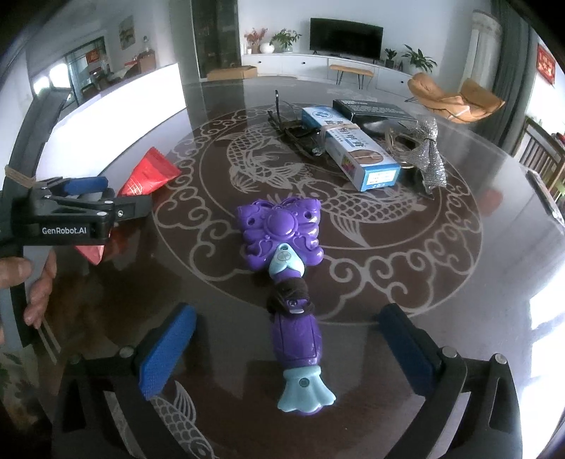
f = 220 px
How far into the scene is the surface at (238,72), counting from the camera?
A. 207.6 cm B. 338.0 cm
A
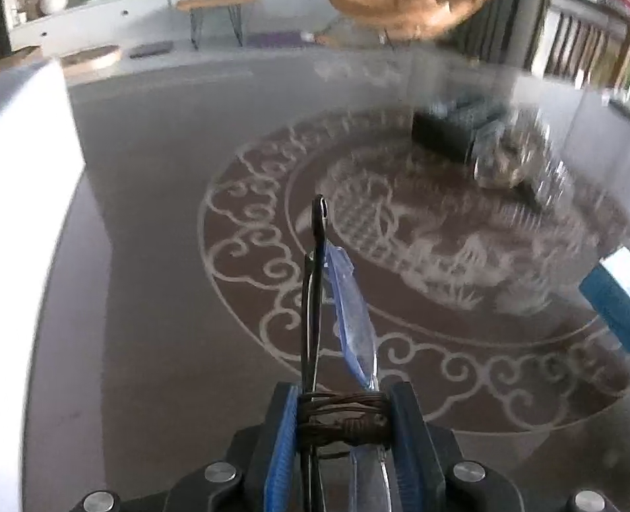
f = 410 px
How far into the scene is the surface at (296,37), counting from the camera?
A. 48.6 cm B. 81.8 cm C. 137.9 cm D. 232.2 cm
D
